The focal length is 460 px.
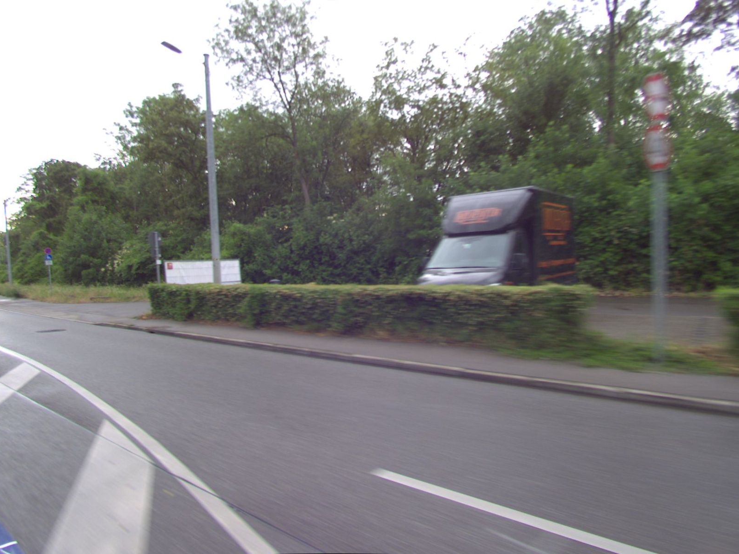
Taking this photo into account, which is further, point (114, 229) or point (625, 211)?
point (114, 229)

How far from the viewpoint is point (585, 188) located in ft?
62.2

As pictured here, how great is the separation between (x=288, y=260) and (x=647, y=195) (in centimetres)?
1762

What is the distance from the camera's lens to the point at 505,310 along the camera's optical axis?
789 centimetres

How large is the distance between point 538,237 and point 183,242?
1190 inches

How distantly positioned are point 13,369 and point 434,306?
7.57 metres

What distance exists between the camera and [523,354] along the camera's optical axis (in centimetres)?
742

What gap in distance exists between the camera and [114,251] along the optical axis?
36049 millimetres

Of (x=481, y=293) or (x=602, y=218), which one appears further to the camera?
(x=602, y=218)

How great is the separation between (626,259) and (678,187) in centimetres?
405

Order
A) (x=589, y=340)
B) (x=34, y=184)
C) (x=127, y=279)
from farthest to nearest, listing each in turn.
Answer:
(x=34, y=184) → (x=127, y=279) → (x=589, y=340)

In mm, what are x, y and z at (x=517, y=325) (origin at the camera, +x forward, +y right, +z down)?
(7756, 2414, 777)

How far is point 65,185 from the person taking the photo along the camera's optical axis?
52.0 metres

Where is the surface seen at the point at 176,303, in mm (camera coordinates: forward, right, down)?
(14505, -6257, 822)

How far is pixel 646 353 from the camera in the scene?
663 centimetres

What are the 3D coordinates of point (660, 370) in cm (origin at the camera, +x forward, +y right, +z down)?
(616, 368, 115)

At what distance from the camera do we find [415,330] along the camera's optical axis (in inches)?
357

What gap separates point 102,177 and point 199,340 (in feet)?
130

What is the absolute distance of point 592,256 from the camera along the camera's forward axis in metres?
18.9

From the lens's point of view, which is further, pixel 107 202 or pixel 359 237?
pixel 107 202

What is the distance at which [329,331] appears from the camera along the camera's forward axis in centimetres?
1017

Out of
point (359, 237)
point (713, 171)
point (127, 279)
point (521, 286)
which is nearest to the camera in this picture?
point (521, 286)

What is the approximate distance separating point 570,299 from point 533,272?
11.2ft
